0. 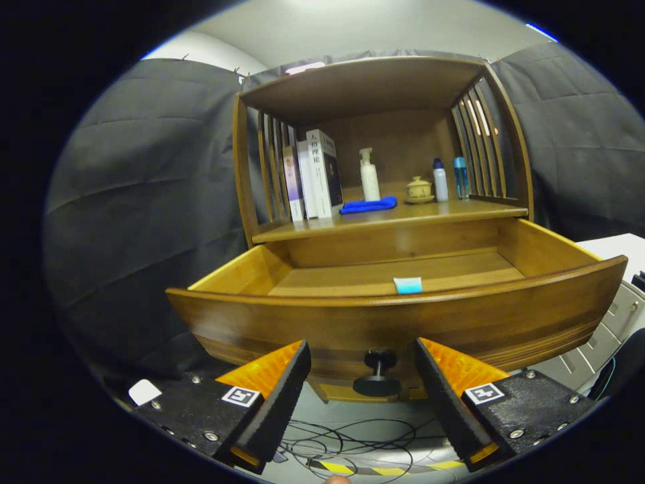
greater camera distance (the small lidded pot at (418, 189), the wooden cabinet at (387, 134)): The wooden cabinet.
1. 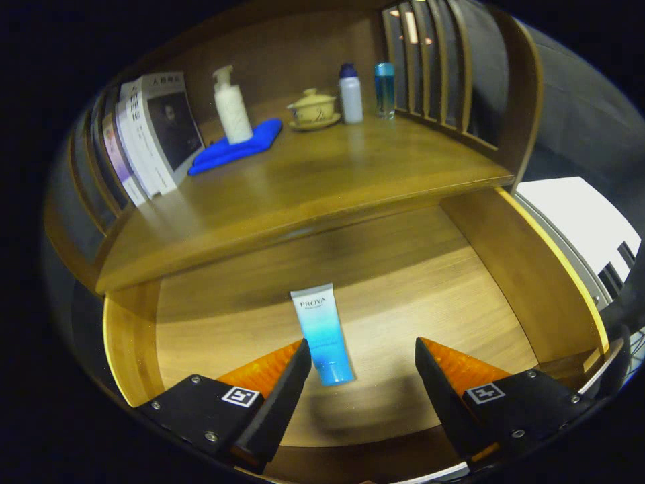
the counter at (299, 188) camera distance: 8 in.
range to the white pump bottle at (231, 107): 10 in.
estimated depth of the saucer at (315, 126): 12 in.
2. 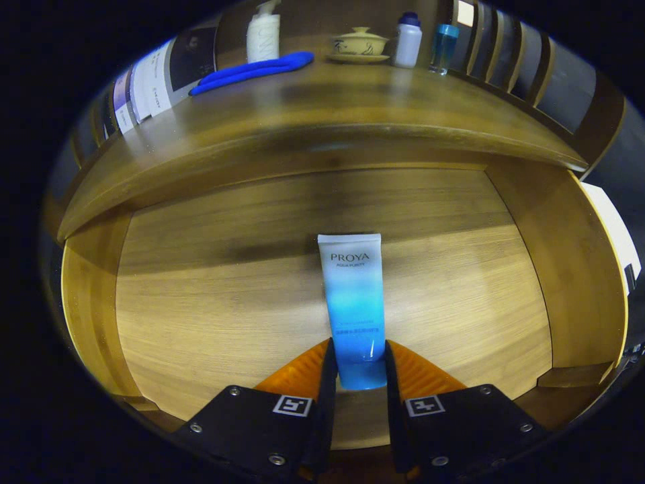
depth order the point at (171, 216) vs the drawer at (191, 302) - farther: The point at (171, 216).
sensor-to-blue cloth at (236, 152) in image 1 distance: 11 in.
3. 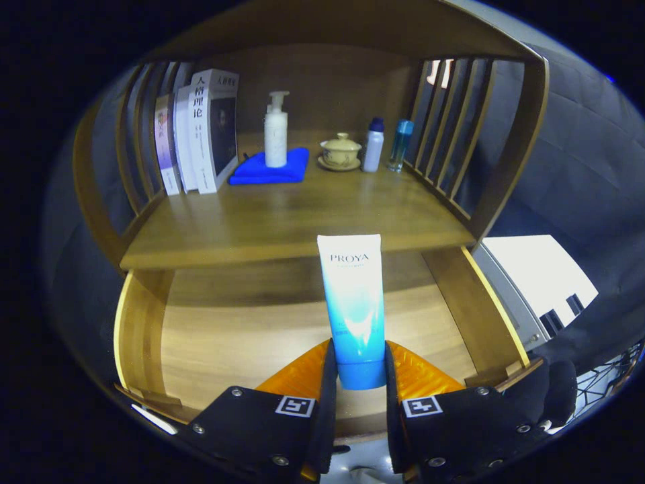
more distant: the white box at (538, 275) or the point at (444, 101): The white box at (538, 275).
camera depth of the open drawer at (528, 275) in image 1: 6 in.
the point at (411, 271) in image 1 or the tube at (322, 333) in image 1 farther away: The point at (411, 271) in image 1.
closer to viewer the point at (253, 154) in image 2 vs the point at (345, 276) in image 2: The point at (253, 154) in image 2.
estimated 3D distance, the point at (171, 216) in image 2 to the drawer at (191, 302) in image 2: 5 in.
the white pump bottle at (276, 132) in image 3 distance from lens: 14 in.
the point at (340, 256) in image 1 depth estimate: 11 in.
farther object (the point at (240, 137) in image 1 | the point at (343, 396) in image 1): The point at (240, 137) in image 1.
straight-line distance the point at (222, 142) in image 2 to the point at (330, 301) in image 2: 5 in.
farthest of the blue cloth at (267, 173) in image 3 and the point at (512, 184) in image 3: The blue cloth at (267, 173) in image 3.
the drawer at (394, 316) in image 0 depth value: 5 in.
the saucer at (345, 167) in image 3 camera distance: 16 in.
